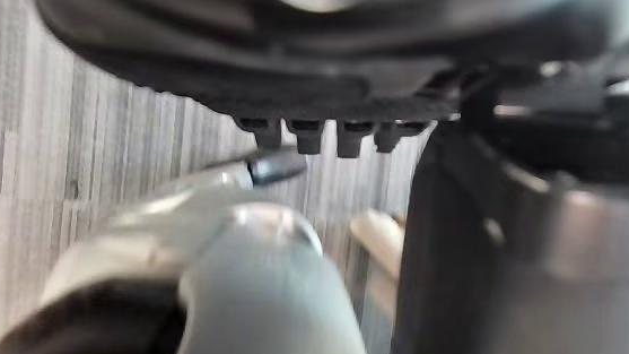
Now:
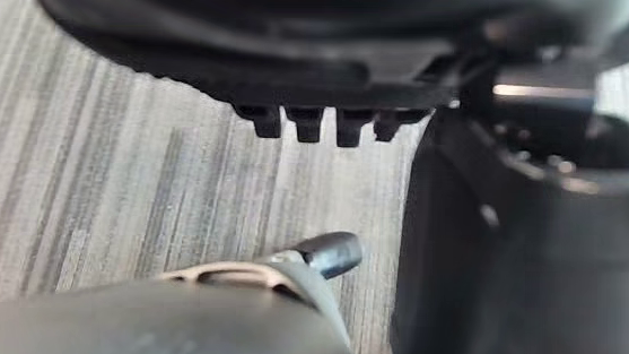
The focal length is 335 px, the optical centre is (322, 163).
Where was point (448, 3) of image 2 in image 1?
moved
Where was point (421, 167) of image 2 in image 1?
on the gripper
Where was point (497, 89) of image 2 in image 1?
moved
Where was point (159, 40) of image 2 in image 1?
on the gripper
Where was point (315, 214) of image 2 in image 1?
hidden
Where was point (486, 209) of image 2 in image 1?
on the gripper
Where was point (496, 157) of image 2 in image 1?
on the gripper
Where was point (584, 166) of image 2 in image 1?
on the gripper
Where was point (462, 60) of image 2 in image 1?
on the gripper
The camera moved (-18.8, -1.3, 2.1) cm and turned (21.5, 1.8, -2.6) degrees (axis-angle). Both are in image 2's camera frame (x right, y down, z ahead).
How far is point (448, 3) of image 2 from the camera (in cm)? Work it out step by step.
Same point in image 1: it moved, so can't triangulate
Depth ≈ 4.7 cm
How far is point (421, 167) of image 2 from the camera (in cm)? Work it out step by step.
Same point in image 1: it moves with the camera, so can't triangulate
Depth ≈ 6.0 cm
